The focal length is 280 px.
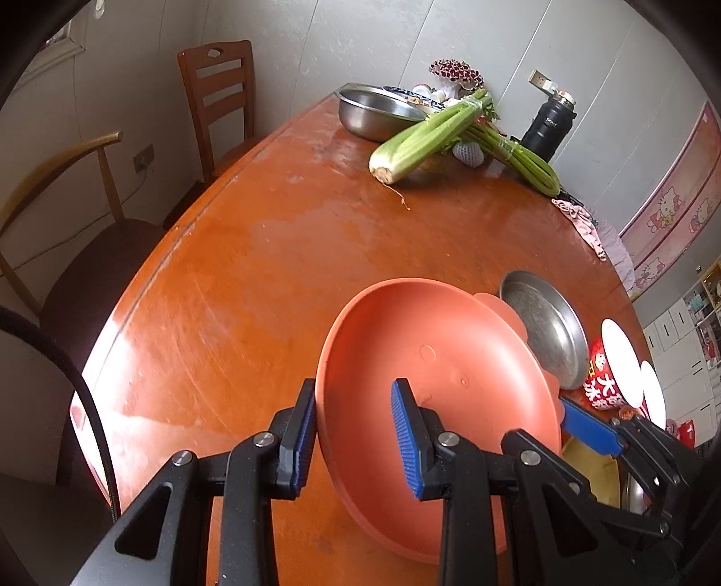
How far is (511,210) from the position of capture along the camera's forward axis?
1.296ft

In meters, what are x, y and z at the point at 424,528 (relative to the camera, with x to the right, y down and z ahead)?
(0.029, 0.094, 0.093)

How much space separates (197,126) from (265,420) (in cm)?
92.7

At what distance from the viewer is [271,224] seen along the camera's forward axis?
0.755 feet

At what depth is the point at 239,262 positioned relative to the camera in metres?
0.200

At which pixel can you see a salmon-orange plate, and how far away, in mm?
(442, 370), 149 mm

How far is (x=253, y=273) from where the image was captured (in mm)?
197

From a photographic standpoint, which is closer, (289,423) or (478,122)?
(289,423)

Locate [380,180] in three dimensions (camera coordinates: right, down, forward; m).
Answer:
(0.028, -0.165, 0.311)

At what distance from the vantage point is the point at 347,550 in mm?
113

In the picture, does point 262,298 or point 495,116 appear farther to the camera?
point 495,116

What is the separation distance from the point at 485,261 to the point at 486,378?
7.09 inches

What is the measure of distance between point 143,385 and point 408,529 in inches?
6.55

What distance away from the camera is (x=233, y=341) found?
16.5 cm

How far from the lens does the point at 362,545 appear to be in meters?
0.116

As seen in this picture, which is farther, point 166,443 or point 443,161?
point 443,161

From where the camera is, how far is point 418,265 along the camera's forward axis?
0.247 m

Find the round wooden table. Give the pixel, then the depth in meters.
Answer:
(253, 280), 0.194 meters

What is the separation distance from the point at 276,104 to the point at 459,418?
4.112 feet
